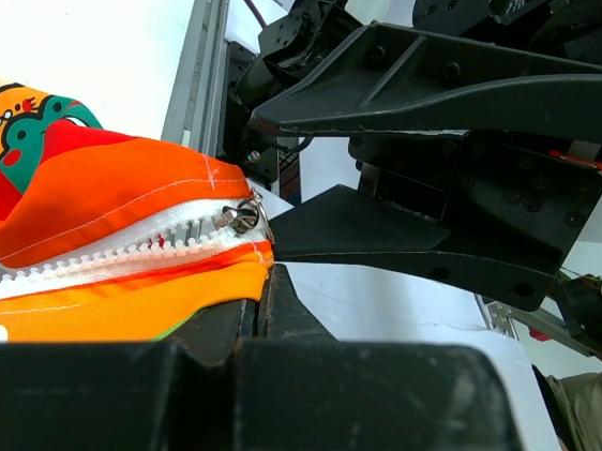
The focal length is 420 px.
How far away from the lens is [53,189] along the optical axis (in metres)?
0.13

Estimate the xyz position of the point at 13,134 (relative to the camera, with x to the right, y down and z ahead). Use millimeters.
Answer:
(-149, -47, 209)

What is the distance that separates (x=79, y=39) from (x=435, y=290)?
514mm

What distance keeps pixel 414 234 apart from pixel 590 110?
71 millimetres

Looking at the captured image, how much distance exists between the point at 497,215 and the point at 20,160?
224mm

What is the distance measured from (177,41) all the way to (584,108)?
0.43 metres

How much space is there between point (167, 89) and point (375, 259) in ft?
1.06

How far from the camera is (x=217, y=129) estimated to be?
419 mm

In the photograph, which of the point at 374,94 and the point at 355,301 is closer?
the point at 374,94

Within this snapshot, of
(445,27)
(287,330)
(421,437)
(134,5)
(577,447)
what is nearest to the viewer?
(421,437)

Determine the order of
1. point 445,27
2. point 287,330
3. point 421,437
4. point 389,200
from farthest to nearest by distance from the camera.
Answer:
point 445,27 > point 389,200 > point 287,330 > point 421,437

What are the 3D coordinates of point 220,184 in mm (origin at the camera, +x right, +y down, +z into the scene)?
(-25, -13, 130)

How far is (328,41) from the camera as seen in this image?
366 millimetres

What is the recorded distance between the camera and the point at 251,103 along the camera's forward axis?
1.450 ft

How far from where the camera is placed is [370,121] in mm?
126

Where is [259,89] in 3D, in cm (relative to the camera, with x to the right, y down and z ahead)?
(-4.2, -13.9, 42.9)

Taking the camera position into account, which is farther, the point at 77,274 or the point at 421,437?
the point at 77,274

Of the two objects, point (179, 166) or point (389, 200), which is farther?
point (389, 200)

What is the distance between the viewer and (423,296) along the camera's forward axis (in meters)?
0.56

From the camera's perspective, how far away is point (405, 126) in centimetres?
12.7

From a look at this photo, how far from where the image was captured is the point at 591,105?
113 millimetres

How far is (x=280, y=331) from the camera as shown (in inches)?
3.26

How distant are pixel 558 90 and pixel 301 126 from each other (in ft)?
0.23
